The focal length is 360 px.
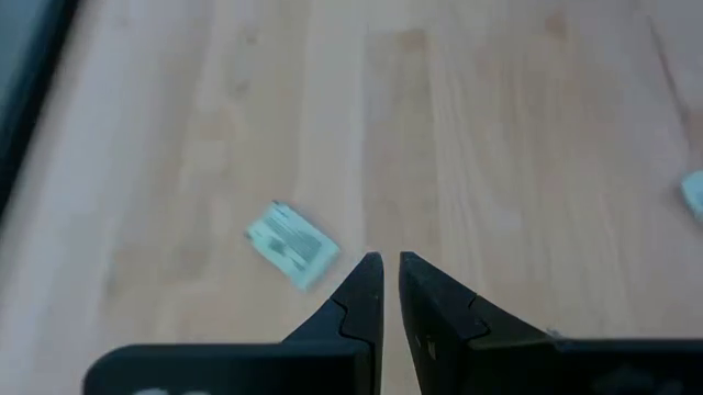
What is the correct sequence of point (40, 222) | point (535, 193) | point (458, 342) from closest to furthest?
1. point (458, 342)
2. point (535, 193)
3. point (40, 222)

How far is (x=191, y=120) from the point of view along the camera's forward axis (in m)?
0.290

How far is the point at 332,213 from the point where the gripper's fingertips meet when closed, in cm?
13.0

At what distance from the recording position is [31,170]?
0.309 metres

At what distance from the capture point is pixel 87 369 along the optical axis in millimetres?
237

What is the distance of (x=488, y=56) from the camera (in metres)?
0.252

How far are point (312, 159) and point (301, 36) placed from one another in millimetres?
116

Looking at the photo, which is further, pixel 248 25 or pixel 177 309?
pixel 248 25

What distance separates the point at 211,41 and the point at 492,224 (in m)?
0.283

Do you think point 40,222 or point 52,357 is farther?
point 40,222

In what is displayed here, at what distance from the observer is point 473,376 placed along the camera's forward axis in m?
0.055

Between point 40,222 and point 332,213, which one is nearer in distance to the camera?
point 332,213

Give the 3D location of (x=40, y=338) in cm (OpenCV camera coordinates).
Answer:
(-22.5, 9.9, 25.2)

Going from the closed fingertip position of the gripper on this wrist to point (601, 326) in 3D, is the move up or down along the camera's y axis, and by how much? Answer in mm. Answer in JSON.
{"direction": "down", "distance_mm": 47}

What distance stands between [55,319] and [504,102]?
35.3 centimetres

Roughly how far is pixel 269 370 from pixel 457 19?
0.961 ft

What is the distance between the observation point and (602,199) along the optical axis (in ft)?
0.670

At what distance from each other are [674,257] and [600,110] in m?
0.095

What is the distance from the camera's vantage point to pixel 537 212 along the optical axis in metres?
0.210

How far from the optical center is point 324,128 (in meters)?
0.260

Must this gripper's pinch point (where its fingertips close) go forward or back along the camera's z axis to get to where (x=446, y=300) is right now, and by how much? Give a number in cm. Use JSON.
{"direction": "back", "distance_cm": 3.7}

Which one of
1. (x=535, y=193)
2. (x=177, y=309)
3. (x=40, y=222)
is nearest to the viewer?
(x=535, y=193)

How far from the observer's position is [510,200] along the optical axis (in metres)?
0.215

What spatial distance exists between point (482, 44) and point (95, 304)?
33.6 cm

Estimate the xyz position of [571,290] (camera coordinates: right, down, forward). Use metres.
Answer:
(0.119, 0.049, 0.192)

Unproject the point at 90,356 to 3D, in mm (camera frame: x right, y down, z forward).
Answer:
(-180, 106, 240)

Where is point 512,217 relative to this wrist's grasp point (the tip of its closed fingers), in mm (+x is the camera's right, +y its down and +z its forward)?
(84, -9, 102)
